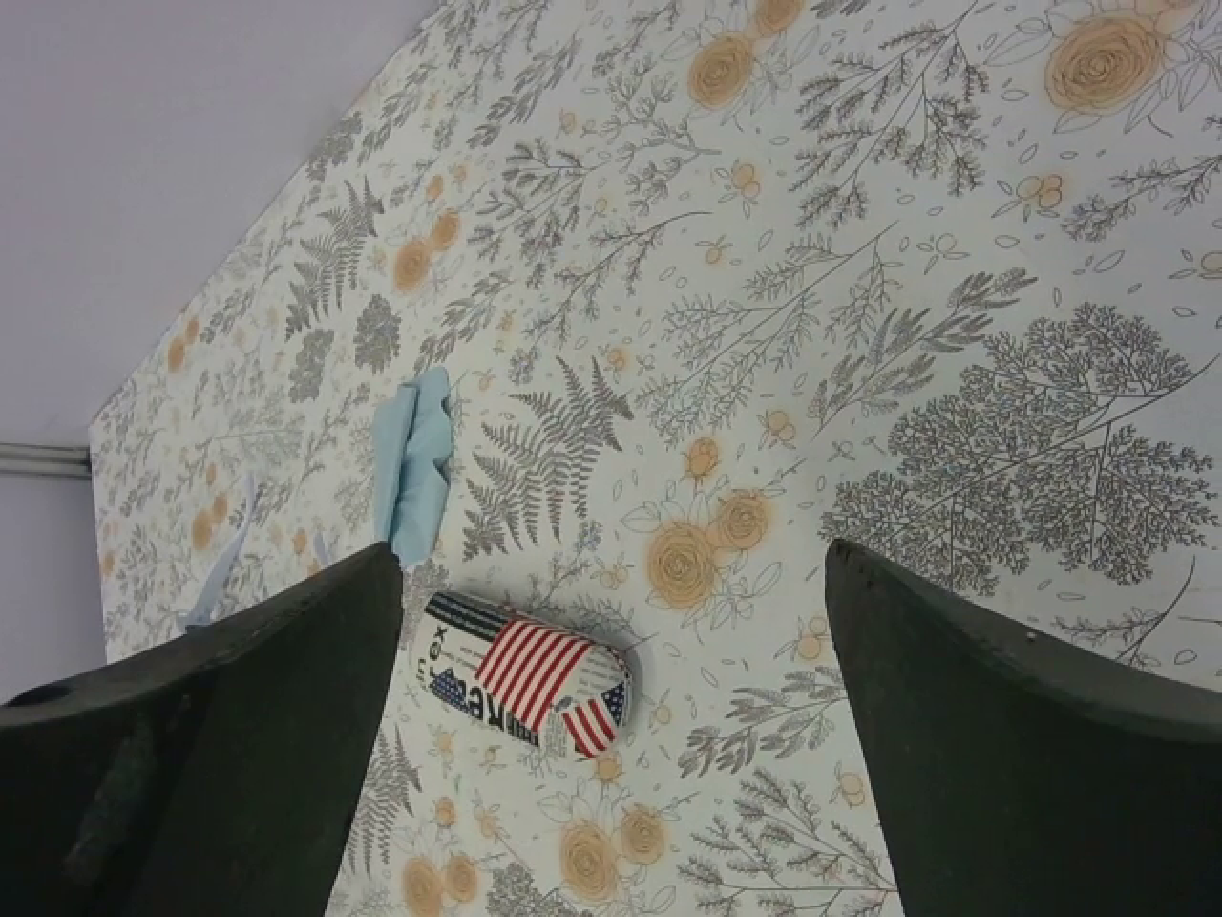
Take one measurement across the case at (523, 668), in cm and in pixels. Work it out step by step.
Actual size ~ 6.1 cm
Edges: (502, 731), (540, 621)
Size in pixels = sqrt((540 - 502)**2 + (731 - 621)**2) = 116 px
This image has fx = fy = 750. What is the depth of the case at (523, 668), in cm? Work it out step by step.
Distance = focal length * actual size / size in pixels = 750 * 6.1 / 116 = 39.4 cm
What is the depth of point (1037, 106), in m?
0.30
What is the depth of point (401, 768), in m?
0.50
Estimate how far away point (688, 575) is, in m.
0.38
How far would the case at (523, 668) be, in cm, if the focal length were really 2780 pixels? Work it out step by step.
Distance = focal length * actual size / size in pixels = 2780 * 6.1 / 116 = 146.2 cm
